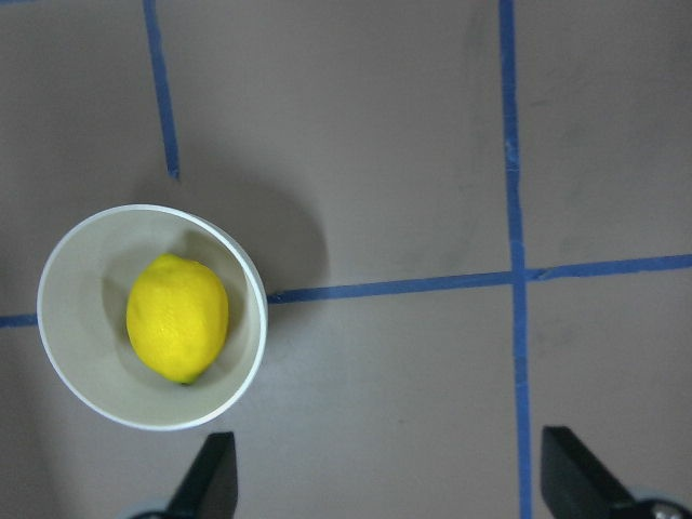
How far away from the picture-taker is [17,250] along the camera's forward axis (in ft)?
1.306

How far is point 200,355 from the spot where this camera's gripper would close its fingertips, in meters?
0.217

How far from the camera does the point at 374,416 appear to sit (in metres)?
0.397

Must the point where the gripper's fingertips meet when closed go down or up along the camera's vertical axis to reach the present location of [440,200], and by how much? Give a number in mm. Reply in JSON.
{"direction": "up", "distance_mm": 100}

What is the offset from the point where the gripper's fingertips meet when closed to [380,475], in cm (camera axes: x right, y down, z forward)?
(1.4, 11.7, 24.6)

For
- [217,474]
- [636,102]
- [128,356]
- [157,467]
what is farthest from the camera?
[157,467]

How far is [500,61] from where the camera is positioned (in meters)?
0.341

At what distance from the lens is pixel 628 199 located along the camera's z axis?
351 mm

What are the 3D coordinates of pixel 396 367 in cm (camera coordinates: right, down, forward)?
(3.7, 8.3, 38.8)

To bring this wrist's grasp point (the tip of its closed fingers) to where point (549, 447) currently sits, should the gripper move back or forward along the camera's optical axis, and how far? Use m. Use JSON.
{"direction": "back", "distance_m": 0.021}

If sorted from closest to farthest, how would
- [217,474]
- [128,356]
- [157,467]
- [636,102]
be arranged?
[217,474]
[636,102]
[128,356]
[157,467]

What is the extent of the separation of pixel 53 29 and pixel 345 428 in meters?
0.370

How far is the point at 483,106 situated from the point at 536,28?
0.060 meters

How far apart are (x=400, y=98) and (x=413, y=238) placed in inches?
3.89

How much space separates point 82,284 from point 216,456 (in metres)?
0.273

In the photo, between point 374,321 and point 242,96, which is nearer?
point 242,96

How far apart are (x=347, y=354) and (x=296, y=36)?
23.4 cm

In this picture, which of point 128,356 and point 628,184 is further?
point 128,356

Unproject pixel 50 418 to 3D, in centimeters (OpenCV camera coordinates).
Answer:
(-25.2, 13.5, 42.3)

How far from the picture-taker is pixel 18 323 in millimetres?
410

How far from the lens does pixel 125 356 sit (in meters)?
0.375

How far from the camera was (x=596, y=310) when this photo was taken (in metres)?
0.367

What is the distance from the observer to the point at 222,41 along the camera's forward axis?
0.353 m

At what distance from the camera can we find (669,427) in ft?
1.244

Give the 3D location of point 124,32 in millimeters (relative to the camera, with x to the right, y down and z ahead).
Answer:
(-159, -162, 357)

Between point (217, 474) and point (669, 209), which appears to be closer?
point (217, 474)

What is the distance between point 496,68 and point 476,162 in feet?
0.209
